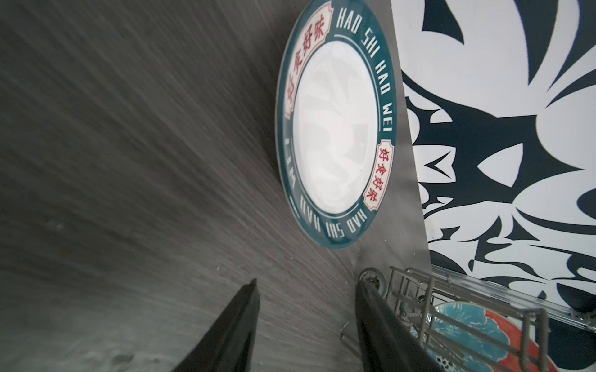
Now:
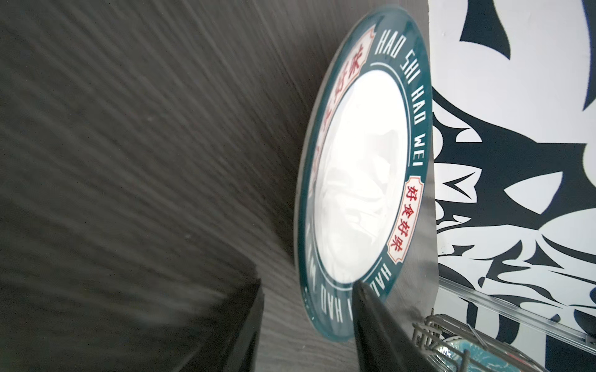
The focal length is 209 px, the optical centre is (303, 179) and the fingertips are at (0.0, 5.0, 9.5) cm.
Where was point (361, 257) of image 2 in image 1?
[337, 196]
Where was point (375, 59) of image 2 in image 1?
[337, 32]
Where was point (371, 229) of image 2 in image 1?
[348, 182]
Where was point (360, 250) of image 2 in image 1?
[339, 195]
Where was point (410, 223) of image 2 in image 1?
[383, 179]
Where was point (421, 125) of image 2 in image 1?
[387, 95]
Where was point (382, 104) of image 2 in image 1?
[351, 73]
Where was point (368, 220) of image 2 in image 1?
[345, 176]
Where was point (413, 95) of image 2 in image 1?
[377, 68]
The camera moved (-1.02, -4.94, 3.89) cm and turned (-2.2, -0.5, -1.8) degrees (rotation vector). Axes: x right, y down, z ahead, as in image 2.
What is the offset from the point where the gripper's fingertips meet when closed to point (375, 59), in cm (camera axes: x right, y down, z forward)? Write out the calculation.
Match in image 1: (337, 32)
Lens distortion: small, but non-square pixels can throw off triangulation
Estimated depth ~ 12.6 cm
Right of the camera ~ 4.3 cm
Down from the camera ~ -6.7 cm
From the fingertips = (right, down, depth) - fingertips = (4.3, -6.7, 12.6) - (0.0, 5.0, 9.5) = (4.3, -11.7, 3.1) cm
Would the fingertips close on that exact spot? no
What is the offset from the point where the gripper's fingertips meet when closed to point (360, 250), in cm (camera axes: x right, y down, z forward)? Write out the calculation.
Match in image 1: (339, 195)
Lens distortion: small
With the camera's turn undone = (339, 195) rotated by (2.2, 0.5, 1.8) degrees = (340, 188)
Parallax in y = 188 - 250 = -62 px
Pixels from centre = 188 - 179 = 9 px
Depth = (focal length * move down - pixels from centre * move ahead) / parallax = (209 * (-4.94) - 9 * 3.89) / (-62) = (-1032.46 - 35.01) / (-62) = -1067.47 / (-62) = 17.2 cm
Right of the camera ~ 4.7 cm
Down from the camera ~ 5.4 cm
From the fingertips = (right, down, depth) - fingertips = (4.7, 5.4, 17.2) - (0.0, 5.0, 9.5) = (4.7, 0.4, 7.7) cm
Would the fingertips close on that exact spot? no
